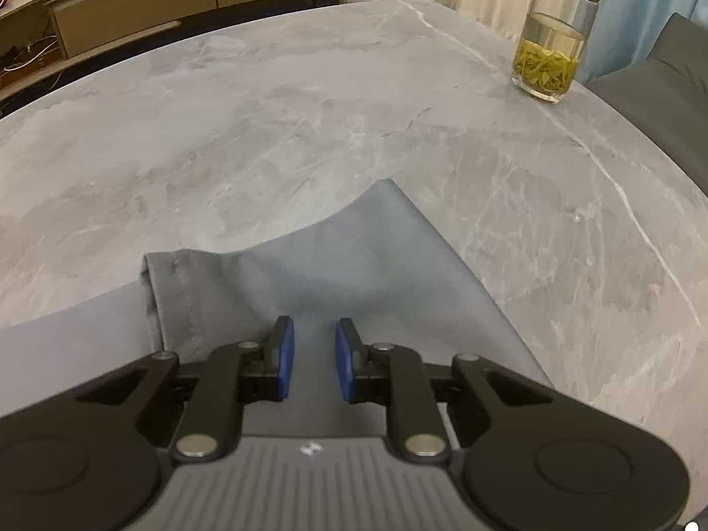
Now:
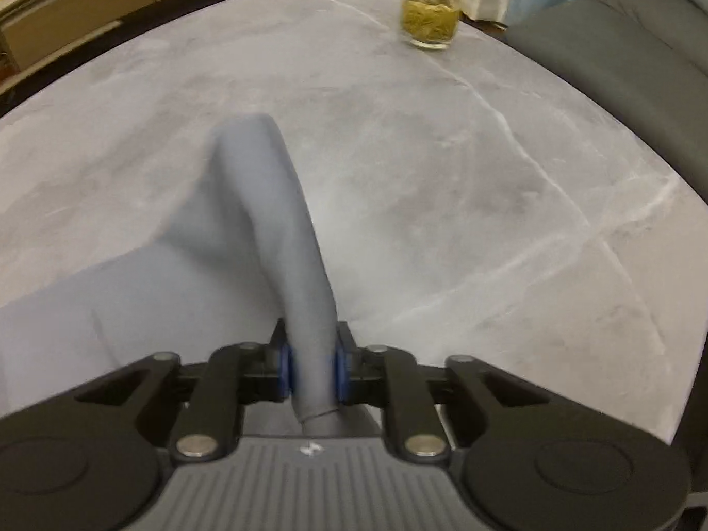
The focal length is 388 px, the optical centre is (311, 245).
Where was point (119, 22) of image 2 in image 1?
[178, 23]
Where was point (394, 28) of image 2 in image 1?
[504, 69]
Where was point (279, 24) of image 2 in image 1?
[378, 44]
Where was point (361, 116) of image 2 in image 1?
[487, 170]
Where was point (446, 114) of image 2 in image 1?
[572, 181]
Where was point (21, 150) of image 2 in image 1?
[54, 142]
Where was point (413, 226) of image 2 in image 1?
[553, 320]
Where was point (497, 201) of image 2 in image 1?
[628, 294]
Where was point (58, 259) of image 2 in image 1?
[84, 298]
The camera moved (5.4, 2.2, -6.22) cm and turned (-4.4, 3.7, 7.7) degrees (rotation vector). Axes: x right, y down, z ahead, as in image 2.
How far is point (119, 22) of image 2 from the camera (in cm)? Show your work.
Match in image 1: (178, 23)
Lens distortion: too large to triangulate
Depth ≈ 112.9 cm
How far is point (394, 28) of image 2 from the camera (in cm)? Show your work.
Match in image 1: (504, 69)
Lens distortion: too large to triangulate
Depth ≈ 40.0 cm
